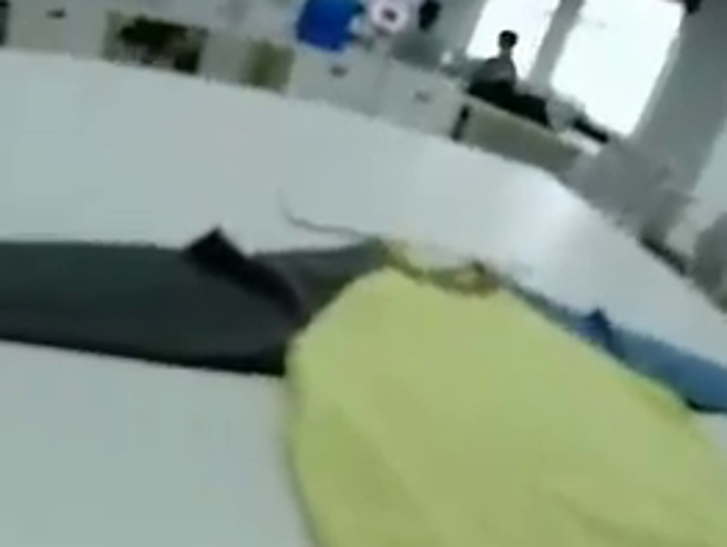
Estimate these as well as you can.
Seen from the camera, point column 264, row 112 lies at a depth of 906 mm.
The distance between the lens and the garment at column 525, row 509 is 279 mm.
From the viewpoint of this photo, point column 309, row 40 is 2452 mm away.
Between point column 298, row 123 and point column 117, row 320, the object deeper in the scene is point column 298, row 123.
Straight-line distance, point column 650, row 56 to the garment at column 525, row 509: 5913 mm.
From the viewpoint of this photo, point column 650, row 56 is 5015 mm away.
From where the picture was taken, point column 59, row 337 is about 277 mm away.
Between point column 59, row 337 and point column 309, row 40, the distance is 2421 mm.
